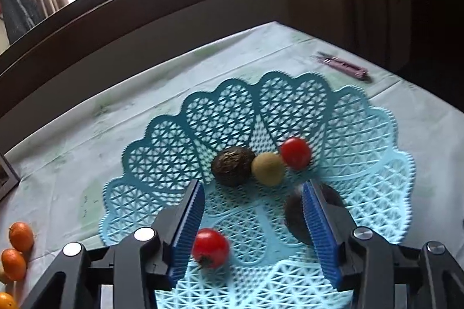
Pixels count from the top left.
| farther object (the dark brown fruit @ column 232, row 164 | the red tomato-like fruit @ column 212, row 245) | dark brown fruit |
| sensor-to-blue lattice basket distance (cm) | 13 |
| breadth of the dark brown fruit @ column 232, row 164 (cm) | 3 |
